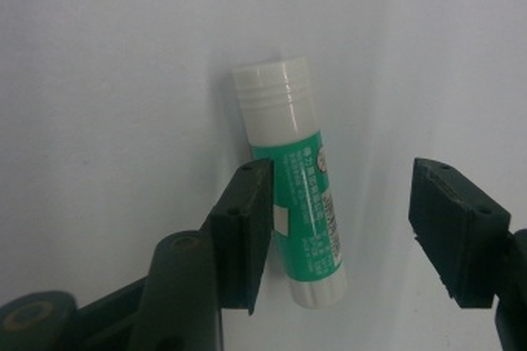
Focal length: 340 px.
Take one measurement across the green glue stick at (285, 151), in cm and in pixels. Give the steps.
True span ≈ 9.3 cm
Edges: (269, 63), (316, 307)
Apparent span = √((316 - 269)² + (307 - 63)²) = 248 px
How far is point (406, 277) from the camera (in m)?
0.19
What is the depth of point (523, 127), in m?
0.19
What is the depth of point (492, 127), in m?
0.18
